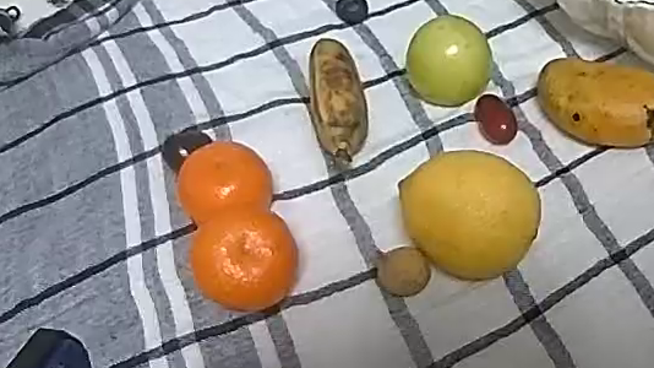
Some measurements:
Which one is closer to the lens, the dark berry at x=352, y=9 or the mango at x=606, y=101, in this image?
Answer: the mango
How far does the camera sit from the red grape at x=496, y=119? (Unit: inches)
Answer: 15.6 in
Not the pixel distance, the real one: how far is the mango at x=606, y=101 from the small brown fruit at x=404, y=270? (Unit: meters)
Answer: 0.138 m
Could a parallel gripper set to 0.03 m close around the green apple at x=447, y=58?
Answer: no
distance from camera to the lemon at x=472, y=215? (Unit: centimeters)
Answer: 31.2 cm
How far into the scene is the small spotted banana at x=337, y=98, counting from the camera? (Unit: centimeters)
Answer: 39.4 cm
